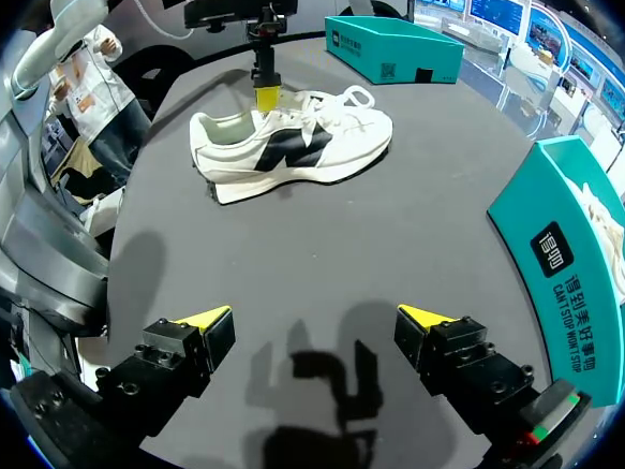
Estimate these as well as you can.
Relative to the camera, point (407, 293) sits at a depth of 0.229 m.
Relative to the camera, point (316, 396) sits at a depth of 0.186 m.
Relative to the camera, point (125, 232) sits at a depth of 0.308 m.
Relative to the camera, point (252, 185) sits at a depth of 0.297 m.
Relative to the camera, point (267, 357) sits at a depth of 0.209 m.
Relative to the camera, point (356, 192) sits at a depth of 0.299 m.
